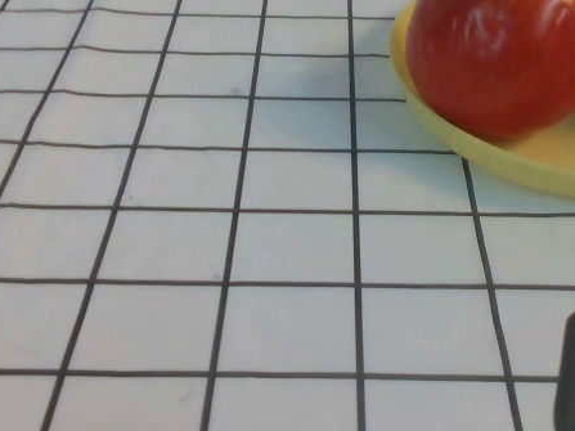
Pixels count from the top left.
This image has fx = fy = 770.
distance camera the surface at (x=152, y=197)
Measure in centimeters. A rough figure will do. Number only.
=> 32
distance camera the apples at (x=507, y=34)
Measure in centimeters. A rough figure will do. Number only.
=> 29
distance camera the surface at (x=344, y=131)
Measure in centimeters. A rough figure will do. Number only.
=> 35
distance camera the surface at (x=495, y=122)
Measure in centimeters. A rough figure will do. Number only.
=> 31
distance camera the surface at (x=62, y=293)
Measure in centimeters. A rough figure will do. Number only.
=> 29
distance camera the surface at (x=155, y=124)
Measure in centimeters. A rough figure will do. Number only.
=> 36
